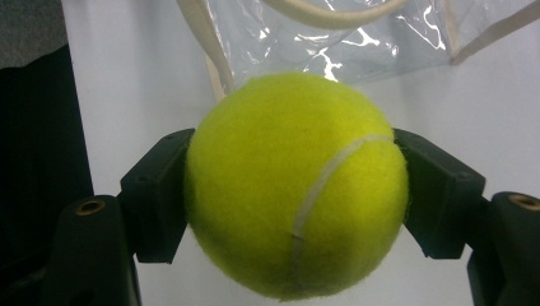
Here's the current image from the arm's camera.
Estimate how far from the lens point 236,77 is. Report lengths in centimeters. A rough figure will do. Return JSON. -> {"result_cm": 29}
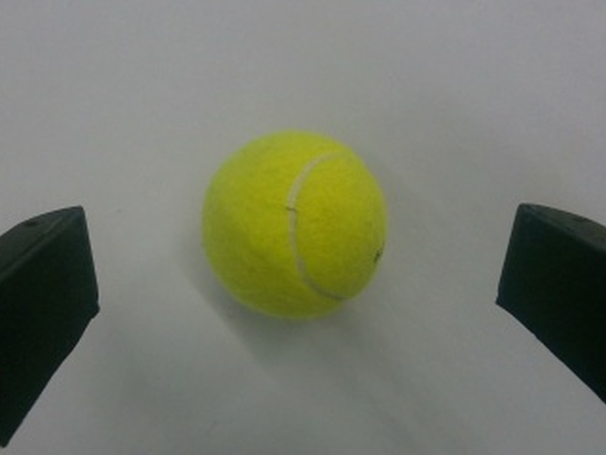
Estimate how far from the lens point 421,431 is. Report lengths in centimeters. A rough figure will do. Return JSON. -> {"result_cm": 16}
